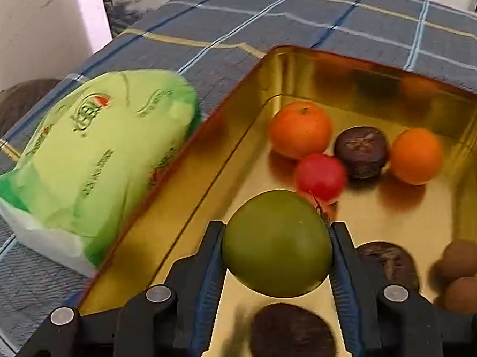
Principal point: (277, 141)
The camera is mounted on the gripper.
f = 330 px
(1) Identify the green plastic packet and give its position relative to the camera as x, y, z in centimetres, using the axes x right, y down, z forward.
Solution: (-9.0, 0.4, 14.7)
